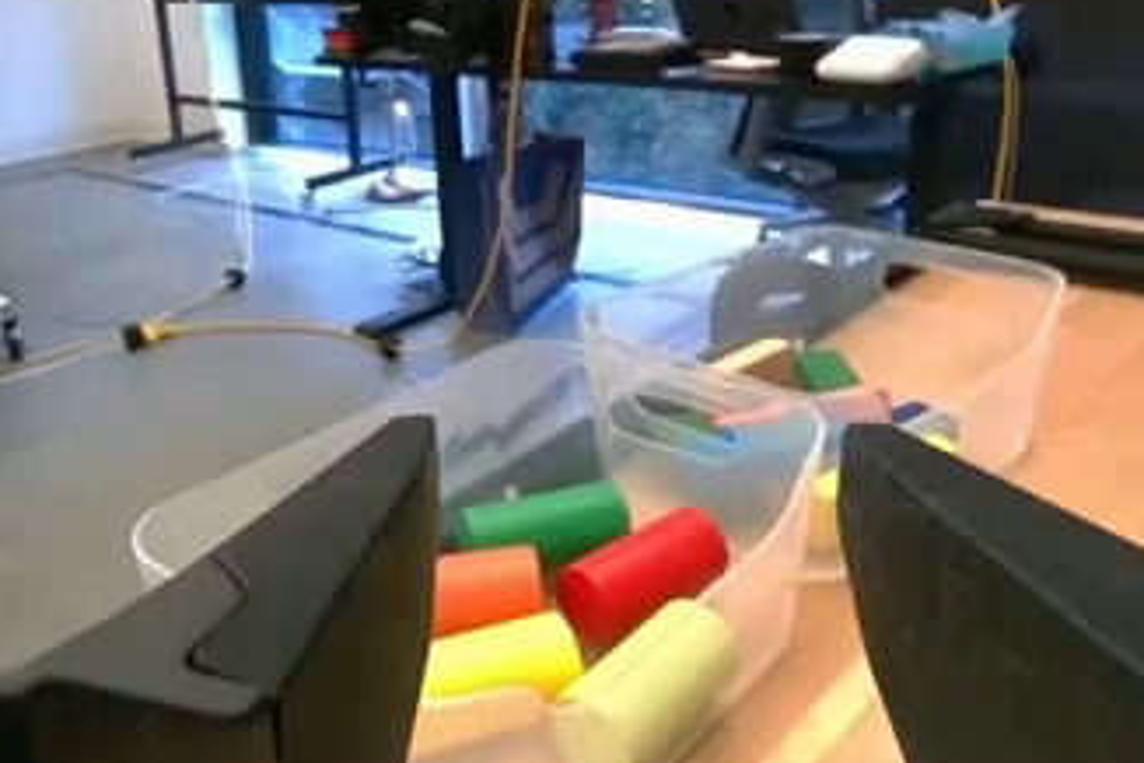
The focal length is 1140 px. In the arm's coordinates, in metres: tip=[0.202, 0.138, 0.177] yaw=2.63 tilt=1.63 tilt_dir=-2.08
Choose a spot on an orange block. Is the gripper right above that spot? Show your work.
Orange block: at (488, 579)
Spot straight below the gripper: below the image
Offset right in the image ~ -0.027 m
Offset up in the image ~ 0.235 m
Image right, in the arm's axes = (cos(yaw), sin(yaw)) = (cos(2.63), sin(2.63)) = (-0.872, 0.490)
Image up, in the arm's axes = (-sin(yaw), cos(yaw)) = (-0.490, -0.872)
Move = offset right * image right + offset up * image up = -0.027 * (-0.872, 0.490) + 0.235 * (-0.490, -0.872) = (-0.092, -0.218) m
New position = tip + move = (0.202, 0.138) + (-0.092, -0.218) = (0.110, -0.080) m
Distance to move = sqrt((-0.092)**2 + (-0.218)**2) = 0.237 m
Lined up (within 0.02 m)? 0.237 >= 0.02, so no
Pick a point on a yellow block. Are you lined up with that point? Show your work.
Yellow block: at (634, 705)
Spot straight below the gripper: below the image
Offset right in the image ~ 0.015 m
Offset up in the image ~ 0.175 m
Image right, in the arm's axes = (cos(yaw), sin(yaw)) = (cos(2.63), sin(2.63)) = (-0.872, 0.490)
Image up, in the arm's axes = (-sin(yaw), cos(yaw)) = (-0.490, -0.872)
Move = offset right * image right + offset up * image up = 0.015 * (-0.872, 0.490) + 0.175 * (-0.490, -0.872) = (-0.099, -0.145) m
New position = tip + move = (0.202, 0.138) + (-0.099, -0.145) = (0.103, -0.007) m
Distance to move = sqrt((-0.099)**2 + (-0.145)**2) = 0.176 m
Lined up (within 0.02 m)? 0.176 >= 0.02, so no
